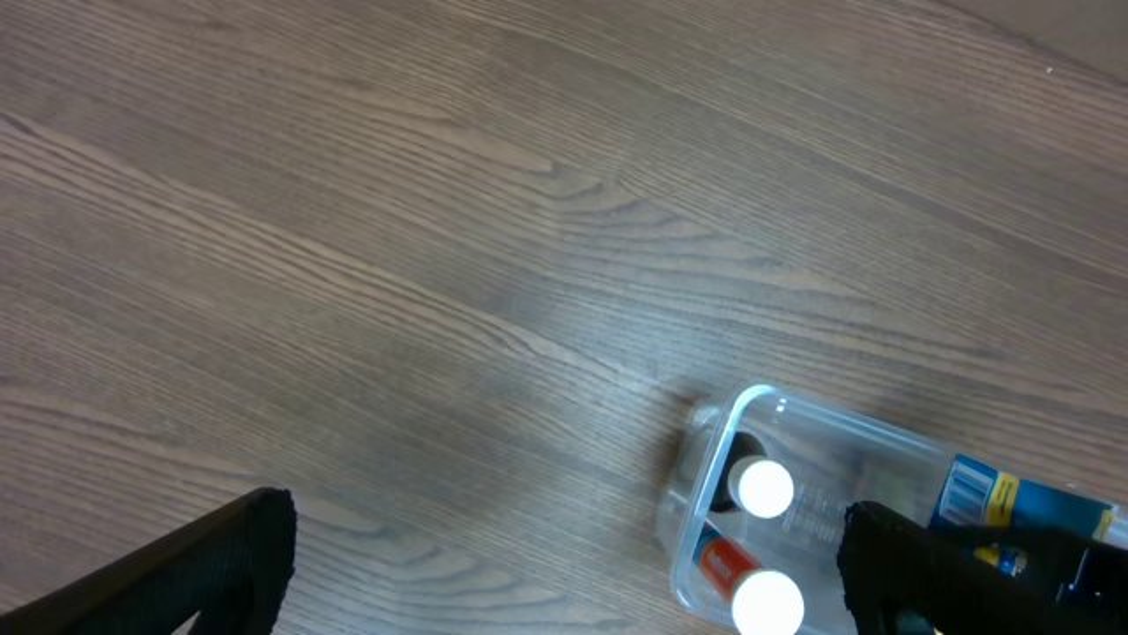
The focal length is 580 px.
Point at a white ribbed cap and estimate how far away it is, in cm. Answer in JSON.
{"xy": [769, 597], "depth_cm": 27.0}
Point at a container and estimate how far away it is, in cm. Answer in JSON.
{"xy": [855, 459], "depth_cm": 42.2}
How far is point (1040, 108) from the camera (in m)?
0.464
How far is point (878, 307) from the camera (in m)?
0.435
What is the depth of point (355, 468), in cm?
39.1
